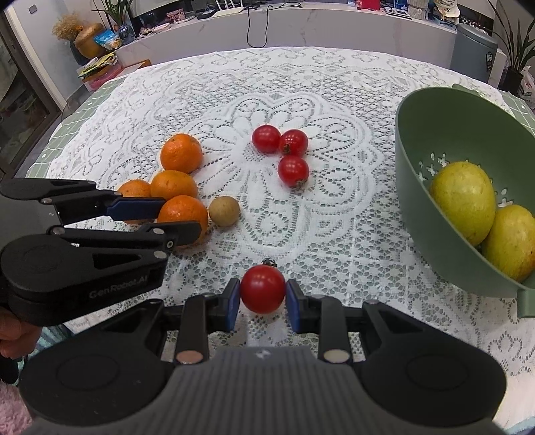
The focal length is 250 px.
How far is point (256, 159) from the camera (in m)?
0.259
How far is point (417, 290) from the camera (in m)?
0.166
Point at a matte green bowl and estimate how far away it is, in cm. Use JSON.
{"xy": [441, 124], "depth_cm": 18.8}
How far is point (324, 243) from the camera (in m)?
0.201
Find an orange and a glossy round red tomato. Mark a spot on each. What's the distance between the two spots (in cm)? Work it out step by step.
Orange: at (181, 153), depth ≈ 24.1 cm
Glossy round red tomato: at (294, 141), depth ≈ 22.9 cm
Offset across the image ≈ 11.5 cm
Depth offset = 24.1 - 22.9 = 1.2 cm
Total distance = √(offset across the image² + depth offset²) = √(11.5² + 1.2²) = 11.6 cm
